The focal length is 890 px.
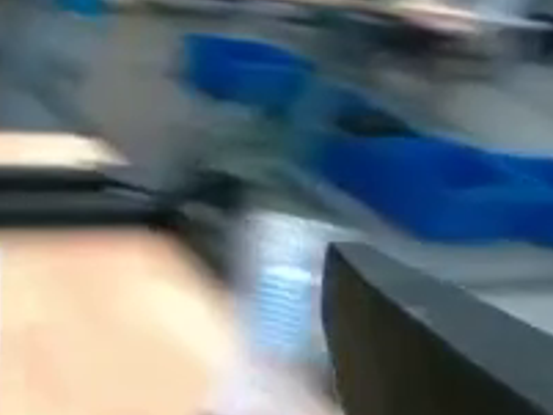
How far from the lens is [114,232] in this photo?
0.710 metres

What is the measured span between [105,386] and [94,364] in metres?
0.021

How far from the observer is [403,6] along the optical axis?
2.932 meters

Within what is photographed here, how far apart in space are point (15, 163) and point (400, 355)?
2.197ft

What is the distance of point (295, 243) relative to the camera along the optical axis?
0.301 meters

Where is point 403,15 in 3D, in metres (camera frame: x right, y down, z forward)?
(0.389, -0.619, 2.948)

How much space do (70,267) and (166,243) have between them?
0.346 ft

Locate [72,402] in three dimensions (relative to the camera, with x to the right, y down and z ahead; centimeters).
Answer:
(-11.5, 11.1, 50.0)

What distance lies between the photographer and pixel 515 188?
3.352m

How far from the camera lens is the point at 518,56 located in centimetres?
528.7

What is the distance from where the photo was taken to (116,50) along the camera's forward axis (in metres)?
4.173

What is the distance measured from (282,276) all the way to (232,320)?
1.171 feet

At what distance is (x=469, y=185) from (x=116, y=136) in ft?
4.217

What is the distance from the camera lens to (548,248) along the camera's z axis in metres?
3.468

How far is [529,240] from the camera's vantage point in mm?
3441

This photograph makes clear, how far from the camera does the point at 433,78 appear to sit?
3.735 metres

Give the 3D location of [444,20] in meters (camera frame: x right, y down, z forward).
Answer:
(0.534, -0.622, 3.068)
